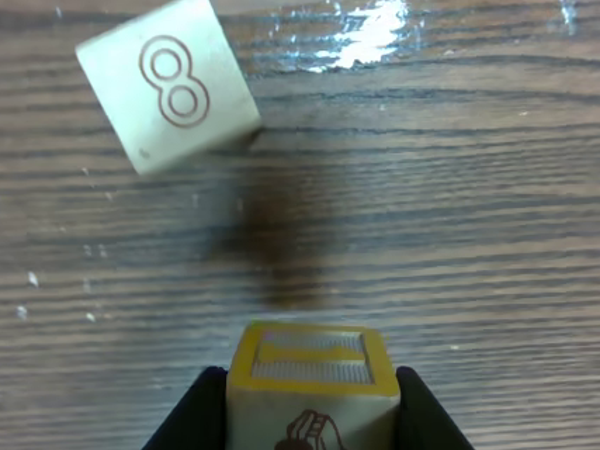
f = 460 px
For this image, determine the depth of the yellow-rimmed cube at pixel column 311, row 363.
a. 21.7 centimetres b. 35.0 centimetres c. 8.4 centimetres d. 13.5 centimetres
c.
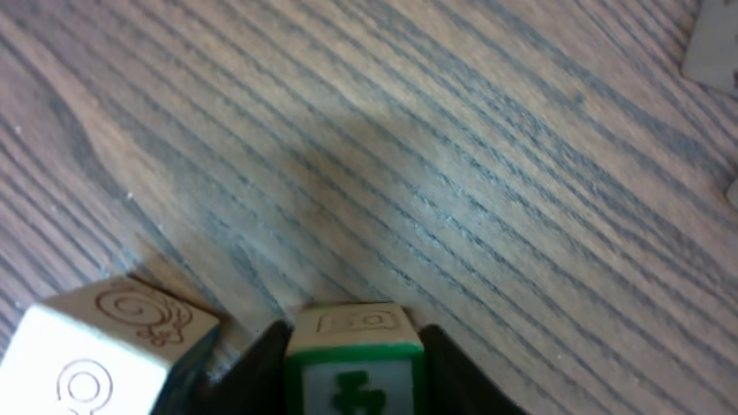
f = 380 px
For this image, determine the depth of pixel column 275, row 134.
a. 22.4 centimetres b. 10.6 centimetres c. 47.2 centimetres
b.
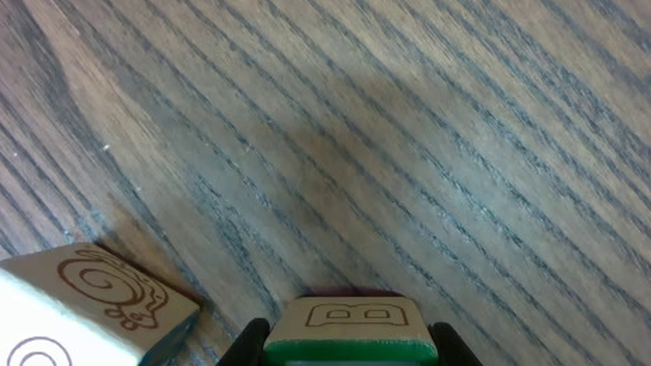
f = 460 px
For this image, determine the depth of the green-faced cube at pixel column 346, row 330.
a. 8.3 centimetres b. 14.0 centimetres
a.
